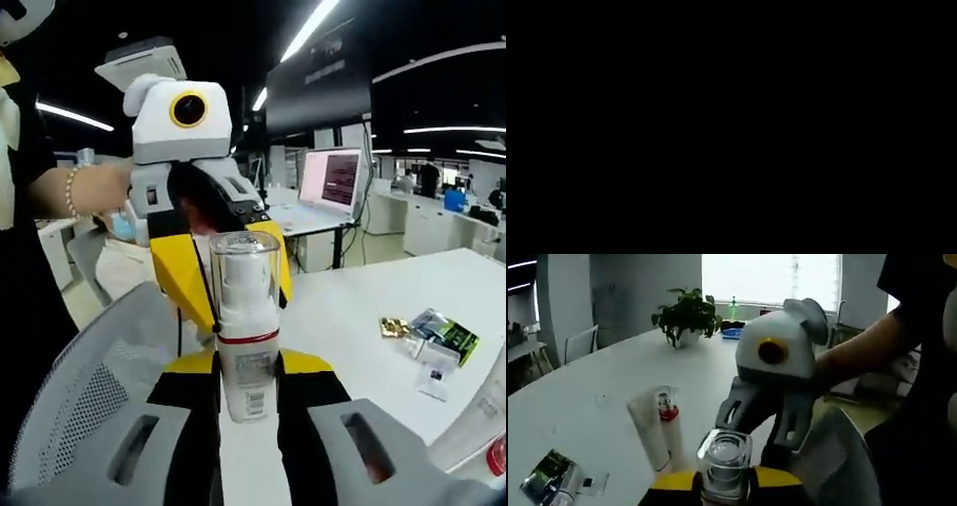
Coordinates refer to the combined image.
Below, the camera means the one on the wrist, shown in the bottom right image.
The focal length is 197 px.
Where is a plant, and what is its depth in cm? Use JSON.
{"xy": [687, 316], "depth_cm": 97.7}
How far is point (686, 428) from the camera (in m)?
0.486
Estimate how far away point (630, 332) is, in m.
3.135
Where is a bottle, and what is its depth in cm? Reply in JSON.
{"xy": [724, 468], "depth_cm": 10.4}
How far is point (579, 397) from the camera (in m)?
0.602
